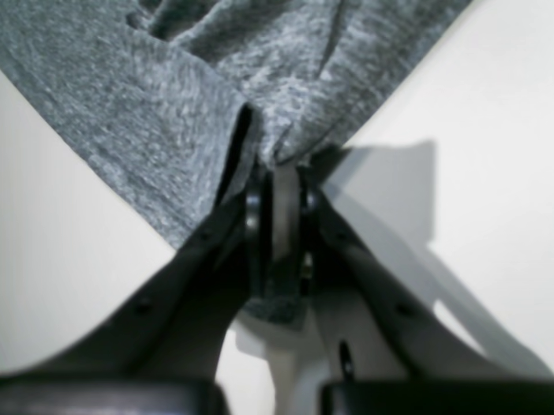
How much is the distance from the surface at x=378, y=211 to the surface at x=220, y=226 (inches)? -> About 2.1 inches.
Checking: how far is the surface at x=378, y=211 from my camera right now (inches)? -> Around 4.3 inches.
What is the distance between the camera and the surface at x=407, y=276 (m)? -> 0.104 meters from the camera.
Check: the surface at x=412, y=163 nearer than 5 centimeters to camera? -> No.
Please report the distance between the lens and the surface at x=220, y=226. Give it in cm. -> Depth: 9.0 centimeters.
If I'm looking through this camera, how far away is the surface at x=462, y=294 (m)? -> It's 0.097 meters away.
